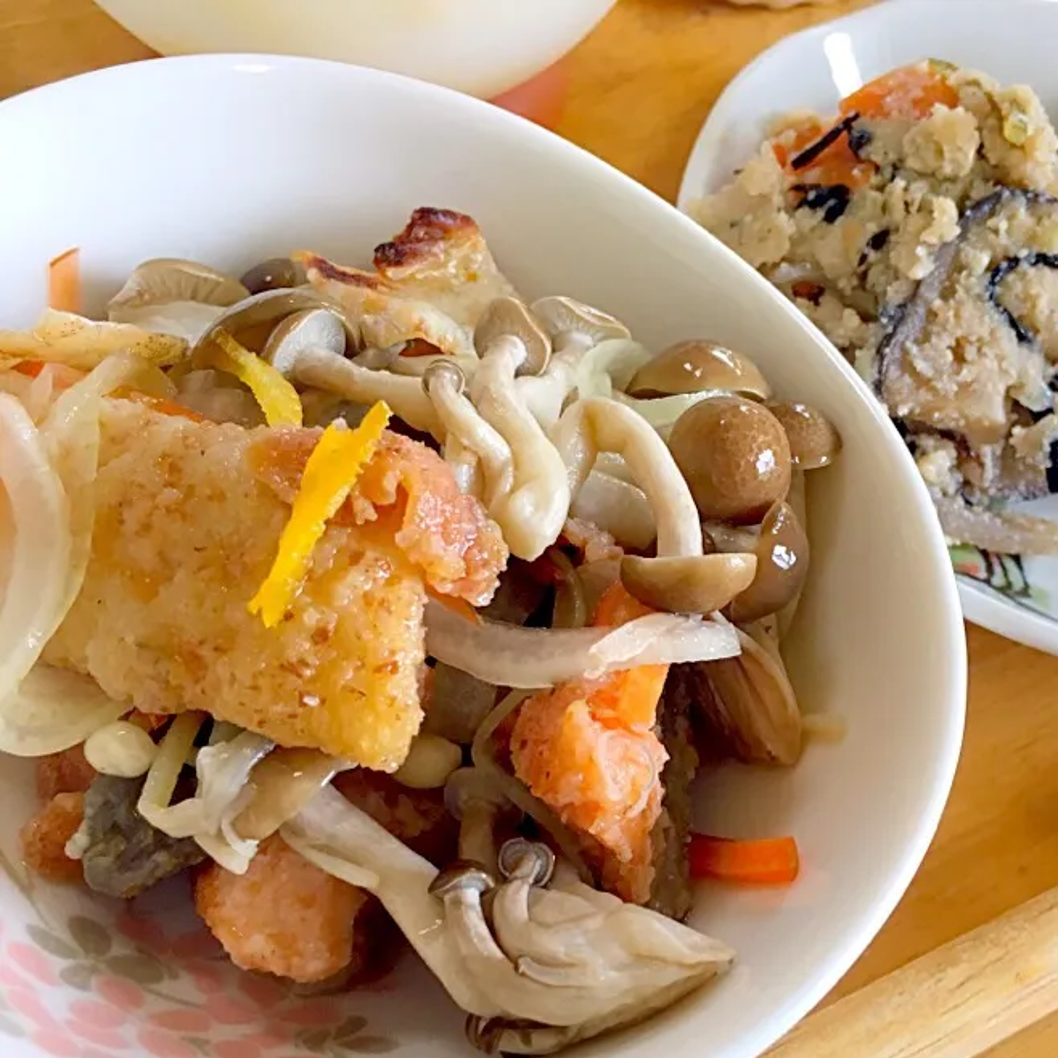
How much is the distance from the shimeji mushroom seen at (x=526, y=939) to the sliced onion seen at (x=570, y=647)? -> 3.2 centimeters.
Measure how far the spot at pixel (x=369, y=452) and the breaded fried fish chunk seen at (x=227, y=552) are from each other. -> 1.8 centimeters.
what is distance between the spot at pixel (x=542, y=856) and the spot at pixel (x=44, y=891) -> 5.6 centimeters.
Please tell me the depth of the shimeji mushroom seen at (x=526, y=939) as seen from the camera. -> 22.0 centimeters.
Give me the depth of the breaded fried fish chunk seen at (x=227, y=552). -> 21.2 centimeters.
